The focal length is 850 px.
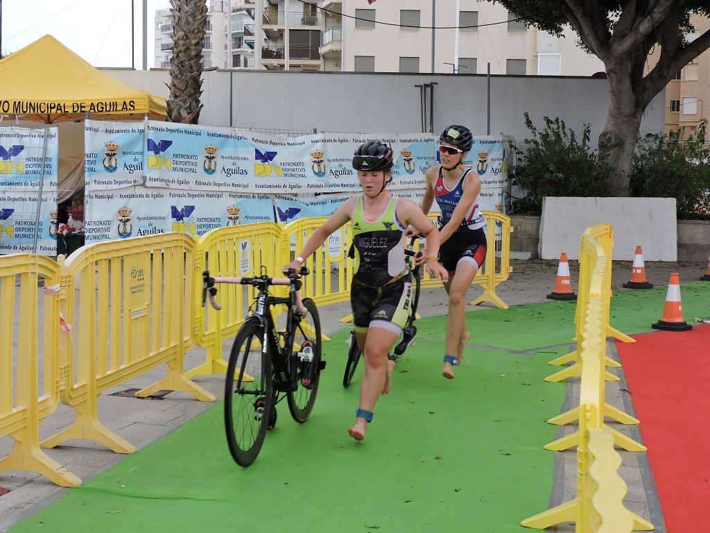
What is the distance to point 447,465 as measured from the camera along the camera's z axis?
500 centimetres

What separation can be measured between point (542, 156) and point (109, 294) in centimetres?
1396

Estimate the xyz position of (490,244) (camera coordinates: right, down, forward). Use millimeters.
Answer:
(1816, -293, 11352)

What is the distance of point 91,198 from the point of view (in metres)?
12.9

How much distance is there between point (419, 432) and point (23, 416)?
2.51m

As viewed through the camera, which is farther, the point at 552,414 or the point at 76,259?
the point at 552,414

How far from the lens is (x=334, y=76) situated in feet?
66.1

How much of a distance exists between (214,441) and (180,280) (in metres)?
1.30

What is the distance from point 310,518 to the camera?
4148mm

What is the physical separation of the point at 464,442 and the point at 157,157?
9269 mm

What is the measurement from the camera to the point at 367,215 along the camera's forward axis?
559 centimetres

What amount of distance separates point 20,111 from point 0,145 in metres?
2.21

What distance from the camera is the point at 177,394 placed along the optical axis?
6.69m

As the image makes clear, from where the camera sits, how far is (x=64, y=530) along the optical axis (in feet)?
13.1

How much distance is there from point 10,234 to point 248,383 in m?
9.74

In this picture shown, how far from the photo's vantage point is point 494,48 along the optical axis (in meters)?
63.1

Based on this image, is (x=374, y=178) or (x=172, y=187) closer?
(x=374, y=178)

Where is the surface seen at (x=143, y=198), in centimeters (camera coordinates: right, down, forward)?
(-332, -107, 1332)

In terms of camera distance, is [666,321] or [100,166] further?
[100,166]

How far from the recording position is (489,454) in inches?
205

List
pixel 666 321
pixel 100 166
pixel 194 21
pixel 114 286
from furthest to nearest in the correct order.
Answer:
pixel 194 21 > pixel 100 166 > pixel 666 321 > pixel 114 286

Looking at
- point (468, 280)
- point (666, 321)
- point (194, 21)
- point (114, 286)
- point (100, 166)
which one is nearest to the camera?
point (114, 286)

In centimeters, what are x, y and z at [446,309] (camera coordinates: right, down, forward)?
(120, 57, 1111)
